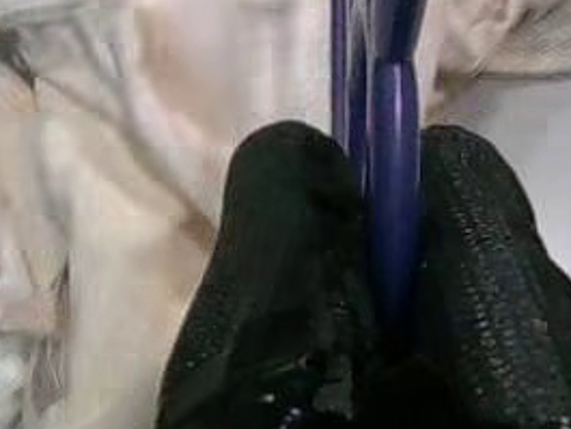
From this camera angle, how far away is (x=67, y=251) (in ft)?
0.84

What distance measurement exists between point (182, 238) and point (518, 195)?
17.4 centimetres

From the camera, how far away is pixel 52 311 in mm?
250

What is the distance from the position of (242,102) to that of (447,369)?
217 millimetres

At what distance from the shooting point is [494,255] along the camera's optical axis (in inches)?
2.78

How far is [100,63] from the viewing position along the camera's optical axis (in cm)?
28.1

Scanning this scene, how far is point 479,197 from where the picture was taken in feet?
0.25

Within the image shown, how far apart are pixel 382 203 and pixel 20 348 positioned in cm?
19.0

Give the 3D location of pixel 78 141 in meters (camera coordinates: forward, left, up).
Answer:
(0.273, 0.065, 0.023)

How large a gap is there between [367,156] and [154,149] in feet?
0.62

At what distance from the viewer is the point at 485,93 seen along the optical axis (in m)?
0.38

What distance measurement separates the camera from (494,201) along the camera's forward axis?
0.251 ft

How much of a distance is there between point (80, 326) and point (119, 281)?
0.051 feet

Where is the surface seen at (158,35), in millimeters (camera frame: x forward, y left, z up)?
(288, 43, 60)

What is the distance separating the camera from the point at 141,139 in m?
0.27

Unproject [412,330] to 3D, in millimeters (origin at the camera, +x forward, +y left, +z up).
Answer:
(72, -10, -9)

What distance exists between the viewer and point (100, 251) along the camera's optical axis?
241 millimetres
